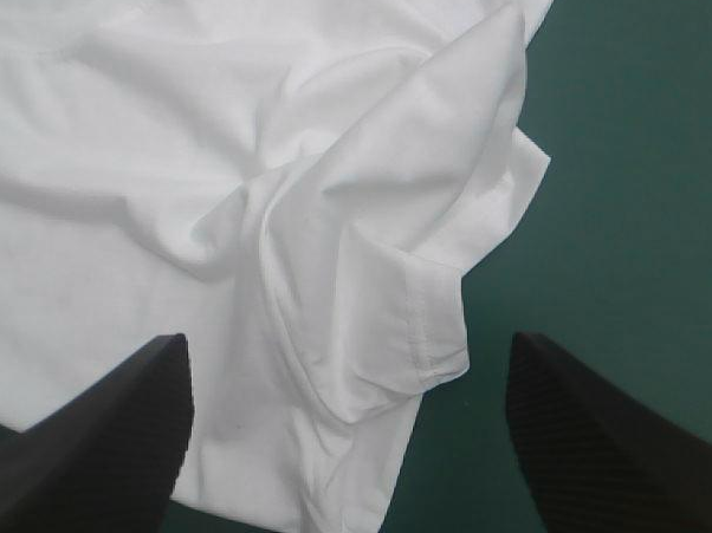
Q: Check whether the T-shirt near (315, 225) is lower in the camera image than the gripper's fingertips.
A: No.
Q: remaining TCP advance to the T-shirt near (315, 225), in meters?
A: The axial distance from the jaws to the T-shirt near (315, 225) is 0.11 meters.
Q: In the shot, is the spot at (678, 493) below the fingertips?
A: Yes.
